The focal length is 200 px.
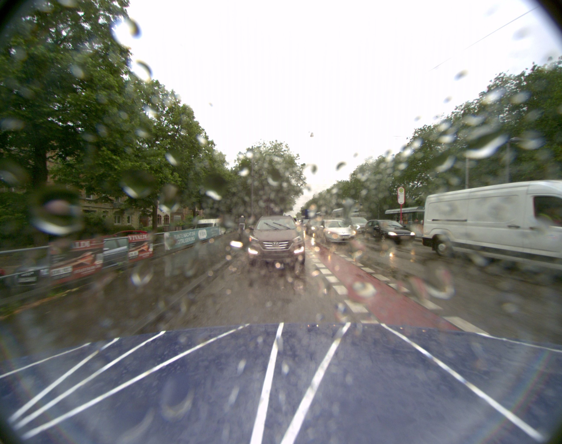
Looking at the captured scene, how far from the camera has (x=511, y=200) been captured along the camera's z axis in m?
5.21

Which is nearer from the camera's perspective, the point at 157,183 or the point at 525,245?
the point at 525,245

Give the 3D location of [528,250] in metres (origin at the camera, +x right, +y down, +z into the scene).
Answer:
(6.00, 0.63, 4.80)

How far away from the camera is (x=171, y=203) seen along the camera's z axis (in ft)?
99.5

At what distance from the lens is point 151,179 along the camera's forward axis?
1213 cm

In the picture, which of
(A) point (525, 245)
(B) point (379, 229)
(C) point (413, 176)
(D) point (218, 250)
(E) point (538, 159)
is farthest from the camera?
(C) point (413, 176)

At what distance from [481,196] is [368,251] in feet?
14.6

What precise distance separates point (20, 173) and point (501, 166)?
4699 cm

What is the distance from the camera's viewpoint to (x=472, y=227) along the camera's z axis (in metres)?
6.22

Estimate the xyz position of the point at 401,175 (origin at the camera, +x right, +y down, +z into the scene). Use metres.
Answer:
(23.58, -9.57, 39.09)

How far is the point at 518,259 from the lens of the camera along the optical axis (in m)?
5.05

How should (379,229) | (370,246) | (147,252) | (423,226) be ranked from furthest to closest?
(379,229), (370,246), (423,226), (147,252)

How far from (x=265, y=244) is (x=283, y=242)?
1.76 ft

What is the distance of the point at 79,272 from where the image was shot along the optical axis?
4.43 meters

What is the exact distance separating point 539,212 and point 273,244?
671cm

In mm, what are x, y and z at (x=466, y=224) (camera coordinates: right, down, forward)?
(5995, 23, 6406)

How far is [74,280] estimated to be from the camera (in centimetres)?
431

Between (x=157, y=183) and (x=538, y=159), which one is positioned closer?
(x=157, y=183)

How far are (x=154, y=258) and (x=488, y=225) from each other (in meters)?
10.9

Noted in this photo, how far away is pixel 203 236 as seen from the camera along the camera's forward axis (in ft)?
38.5

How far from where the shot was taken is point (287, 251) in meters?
5.81

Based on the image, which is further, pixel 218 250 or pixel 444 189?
pixel 444 189

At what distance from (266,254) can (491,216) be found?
258 inches
